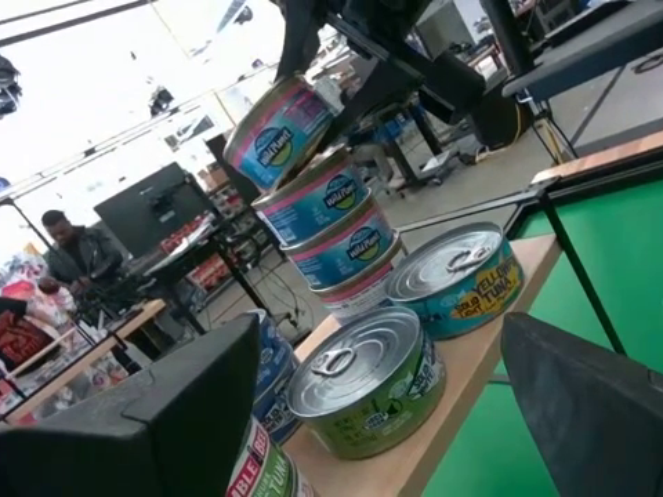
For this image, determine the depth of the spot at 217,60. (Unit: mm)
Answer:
Roughly 4932 millimeters from the viewpoint.
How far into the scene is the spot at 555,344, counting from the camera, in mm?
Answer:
That's 84 millimeters.
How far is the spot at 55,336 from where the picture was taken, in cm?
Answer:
It's roughly 281.6 centimeters from the lens.
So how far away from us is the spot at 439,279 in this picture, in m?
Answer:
0.268 meters, roughly.
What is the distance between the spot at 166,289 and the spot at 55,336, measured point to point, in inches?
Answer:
Approximately 27.8 inches.
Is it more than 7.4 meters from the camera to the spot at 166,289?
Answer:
no
